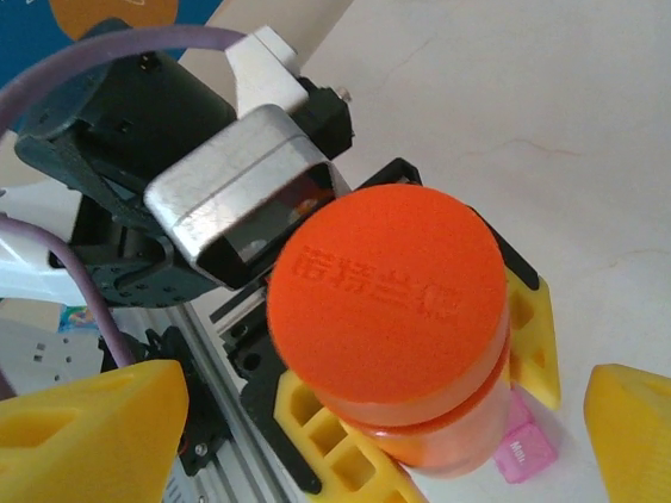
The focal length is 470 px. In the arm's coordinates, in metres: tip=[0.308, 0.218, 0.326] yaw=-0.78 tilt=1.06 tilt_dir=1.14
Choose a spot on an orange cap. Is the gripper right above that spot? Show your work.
Orange cap: at (387, 309)
Going straight down, the gripper lands at: (385, 384)
Gap right in the image ≈ 0.008 m
Gap up in the image ≈ 0.011 m
Image right, in the arm's axes = (cos(yaw), sin(yaw)) = (cos(-0.78), sin(-0.78)) = (0.711, -0.703)
Image up, in the arm's axes = (-sin(yaw), cos(yaw)) = (0.703, 0.711)
Move = gap right * image right + gap up * image up = 0.008 * (0.711, -0.703) + 0.011 * (0.703, 0.711) = (0.013, 0.002) m
Target = tip + move = (0.308, 0.218) + (0.013, 0.002) = (0.321, 0.220) m
Distance to move = sqrt(0.013^2 + 0.002^2) = 0.013 m
Lined up (within 0.02 m)? 0.013 < 0.02, so yes
